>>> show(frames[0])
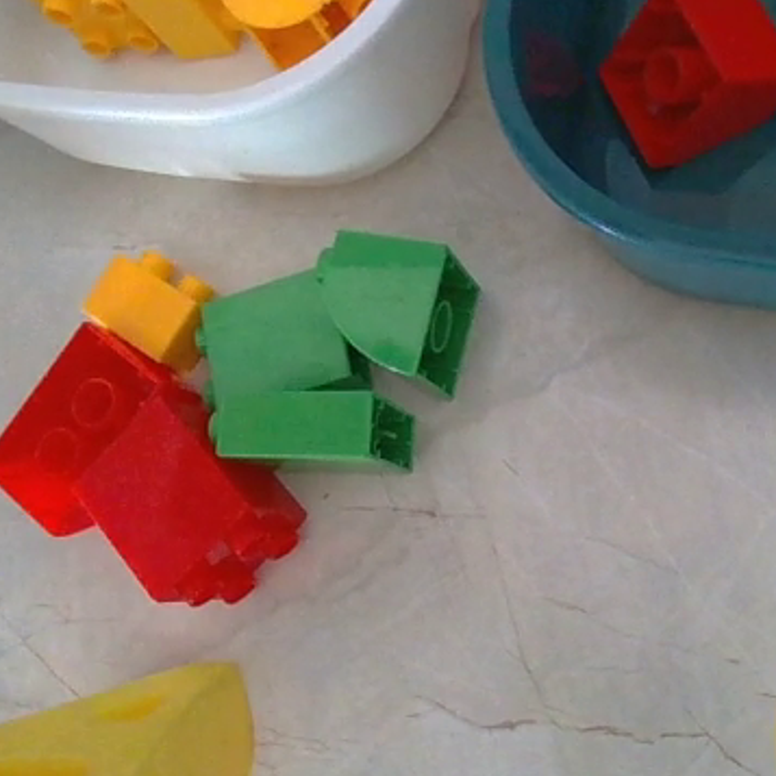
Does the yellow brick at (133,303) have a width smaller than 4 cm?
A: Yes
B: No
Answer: A: Yes
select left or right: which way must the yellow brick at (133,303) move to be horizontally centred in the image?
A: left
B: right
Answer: B: right
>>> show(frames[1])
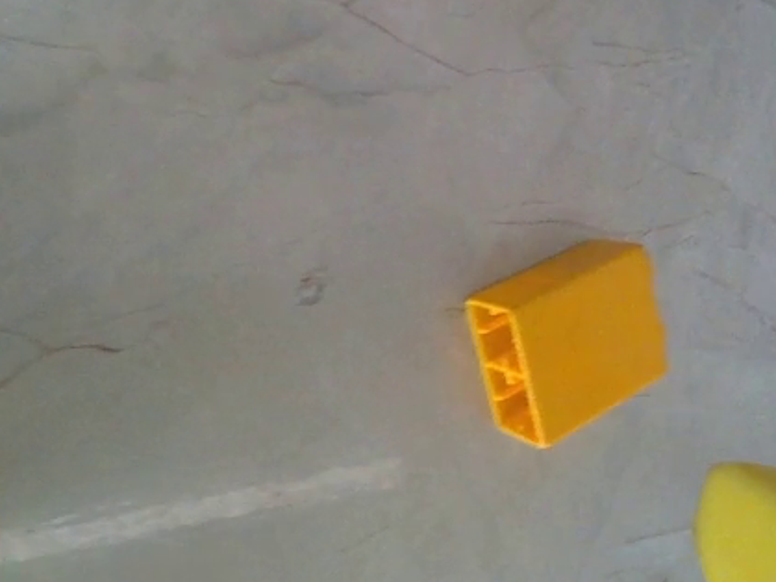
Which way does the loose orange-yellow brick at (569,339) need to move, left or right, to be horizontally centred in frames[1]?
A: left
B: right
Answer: A: left
